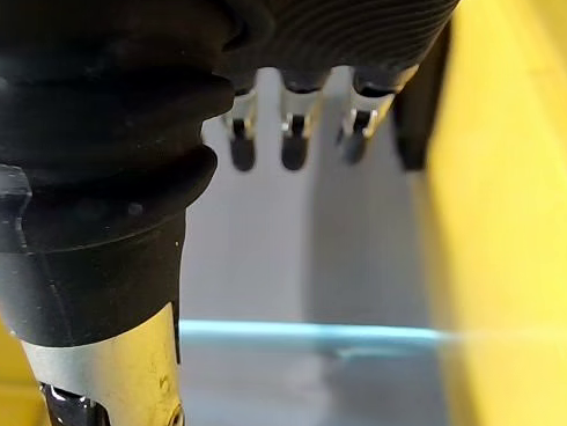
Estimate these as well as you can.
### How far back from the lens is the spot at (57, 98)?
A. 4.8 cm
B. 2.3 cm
A

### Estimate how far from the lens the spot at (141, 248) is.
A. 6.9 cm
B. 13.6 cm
A

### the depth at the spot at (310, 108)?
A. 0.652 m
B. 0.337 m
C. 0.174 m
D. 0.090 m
C

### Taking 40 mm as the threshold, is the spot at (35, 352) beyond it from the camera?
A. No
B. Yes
B

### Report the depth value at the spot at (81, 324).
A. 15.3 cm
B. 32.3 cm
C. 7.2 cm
C

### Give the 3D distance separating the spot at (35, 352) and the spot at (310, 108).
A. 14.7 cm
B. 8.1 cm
A

